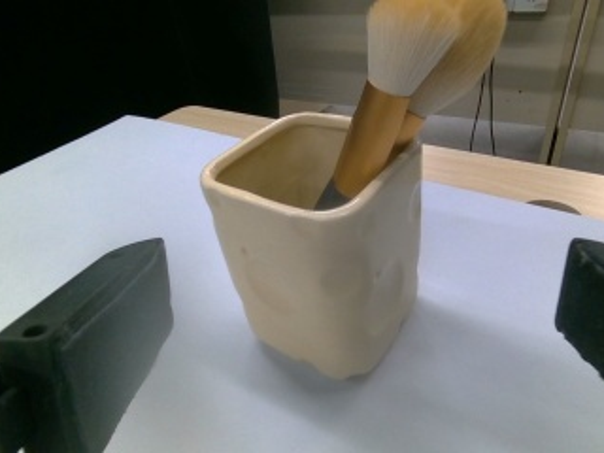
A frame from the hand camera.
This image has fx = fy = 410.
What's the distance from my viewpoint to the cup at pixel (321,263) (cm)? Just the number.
15.7

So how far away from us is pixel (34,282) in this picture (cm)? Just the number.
31.8

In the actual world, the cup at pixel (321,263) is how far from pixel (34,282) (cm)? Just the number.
26.4

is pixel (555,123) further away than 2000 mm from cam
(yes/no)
no

